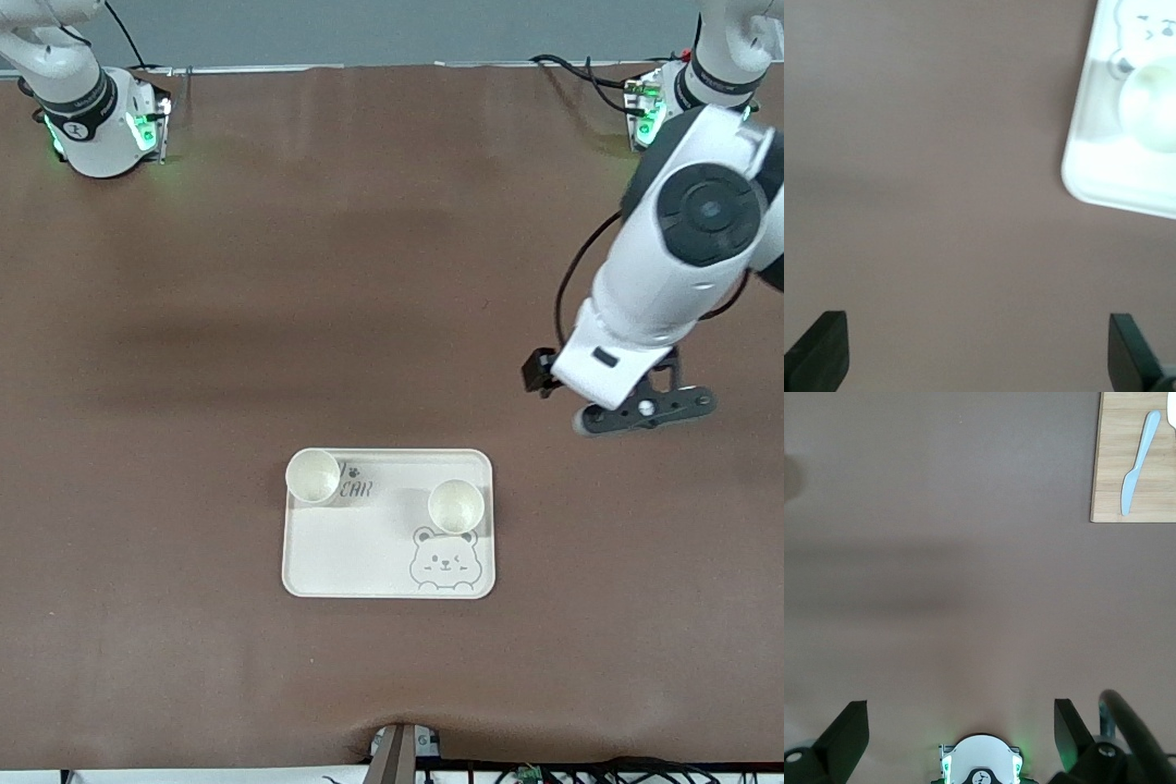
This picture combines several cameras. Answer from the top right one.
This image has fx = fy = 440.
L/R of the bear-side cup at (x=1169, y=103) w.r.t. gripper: right
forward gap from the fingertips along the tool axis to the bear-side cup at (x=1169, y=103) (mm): 254
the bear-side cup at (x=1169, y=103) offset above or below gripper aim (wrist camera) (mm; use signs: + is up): 101
